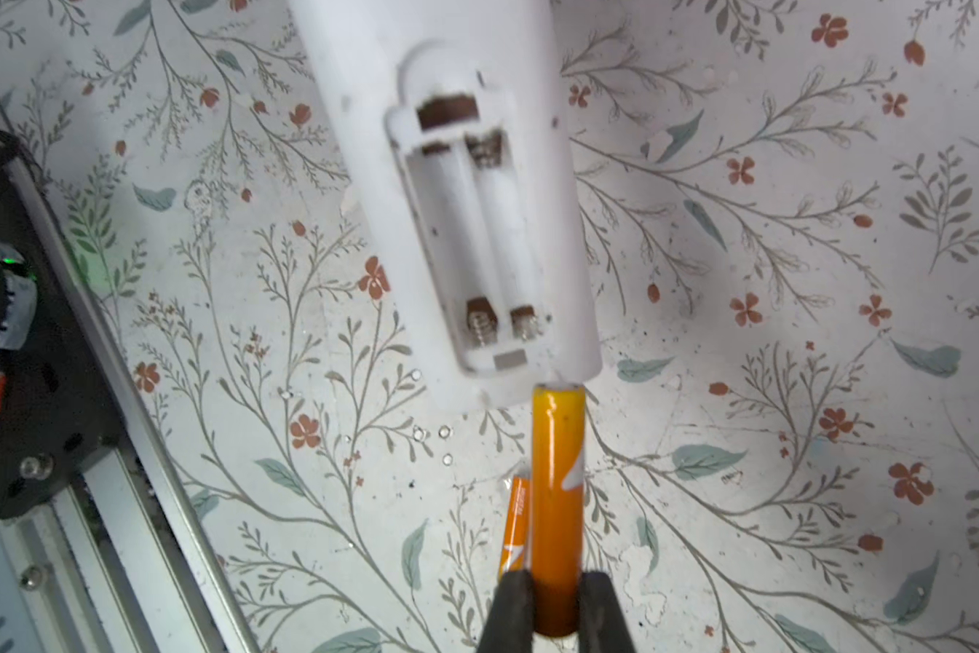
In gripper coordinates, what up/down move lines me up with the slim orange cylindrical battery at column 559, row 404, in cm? up 4 cm
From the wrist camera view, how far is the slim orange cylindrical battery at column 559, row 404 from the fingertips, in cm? roughly 4 cm
